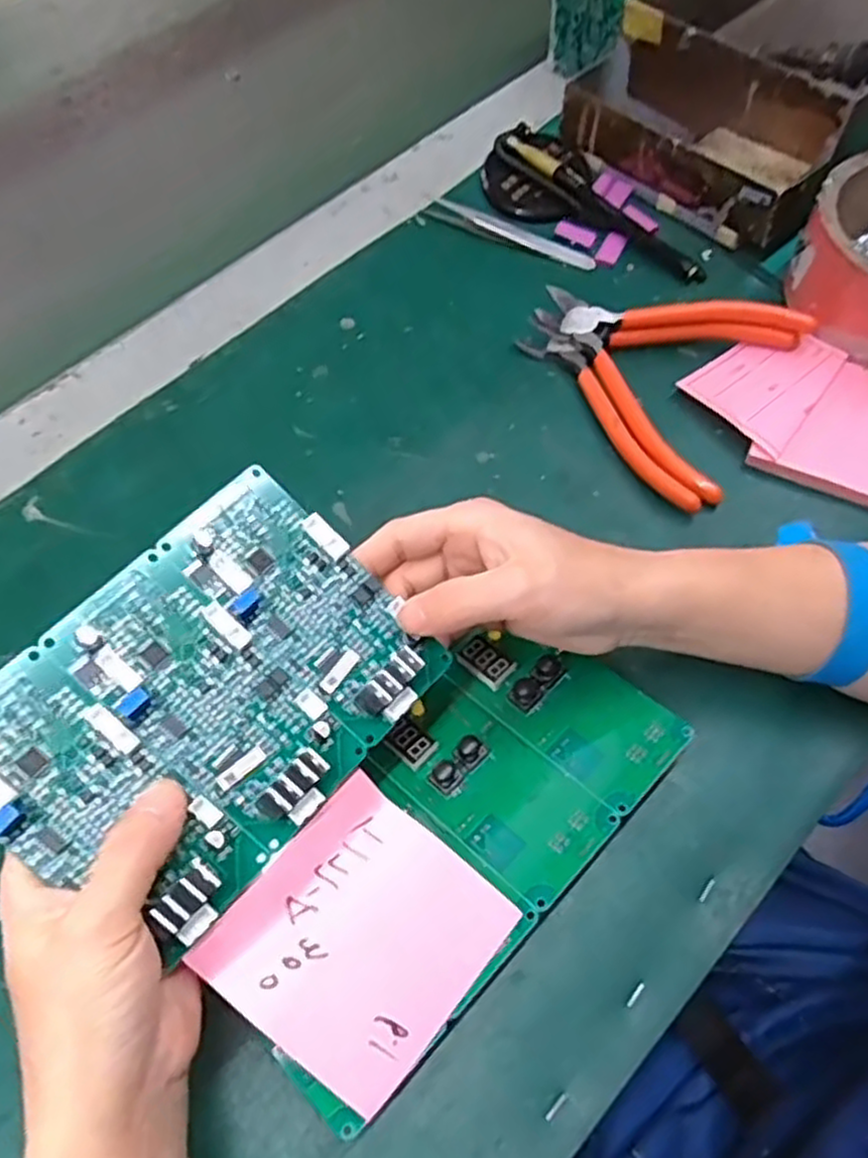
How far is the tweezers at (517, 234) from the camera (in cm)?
45.9
